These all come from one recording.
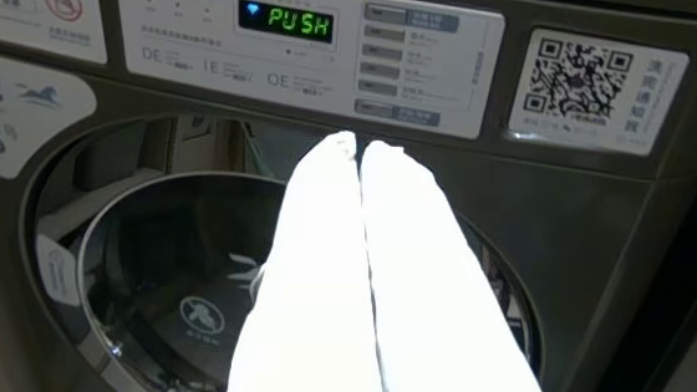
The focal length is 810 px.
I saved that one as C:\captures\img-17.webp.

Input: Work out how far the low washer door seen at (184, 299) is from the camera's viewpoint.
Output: 860 mm
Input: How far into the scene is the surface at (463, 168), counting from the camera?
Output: 637 mm
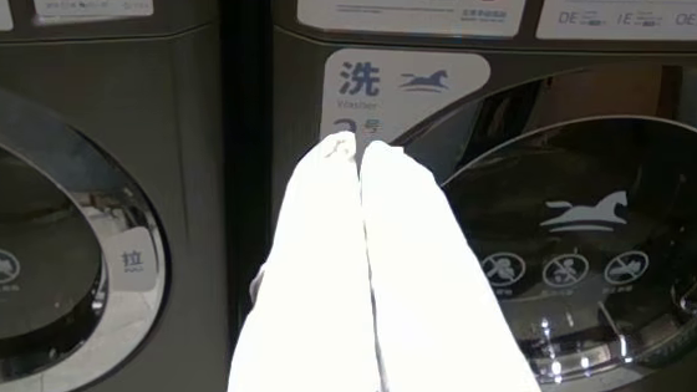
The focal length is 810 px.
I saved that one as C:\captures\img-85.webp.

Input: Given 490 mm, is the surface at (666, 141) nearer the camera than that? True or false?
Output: false
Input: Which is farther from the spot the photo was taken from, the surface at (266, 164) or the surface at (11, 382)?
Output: the surface at (11, 382)
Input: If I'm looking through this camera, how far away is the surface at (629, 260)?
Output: 974 mm
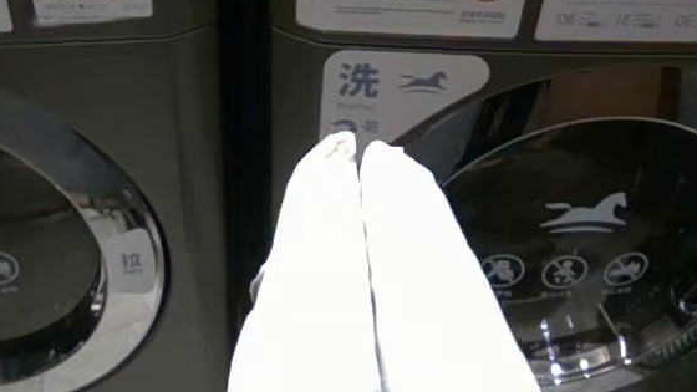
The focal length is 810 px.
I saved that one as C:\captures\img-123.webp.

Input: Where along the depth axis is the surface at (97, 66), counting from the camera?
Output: 725 mm
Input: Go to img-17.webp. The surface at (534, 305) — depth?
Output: 733 mm
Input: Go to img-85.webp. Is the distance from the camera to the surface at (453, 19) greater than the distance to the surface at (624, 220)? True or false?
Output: false
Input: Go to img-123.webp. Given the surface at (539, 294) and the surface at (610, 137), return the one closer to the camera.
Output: the surface at (610, 137)
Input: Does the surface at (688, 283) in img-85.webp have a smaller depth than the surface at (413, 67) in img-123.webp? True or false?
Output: false
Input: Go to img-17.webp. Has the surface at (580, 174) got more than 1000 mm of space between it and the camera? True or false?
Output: false
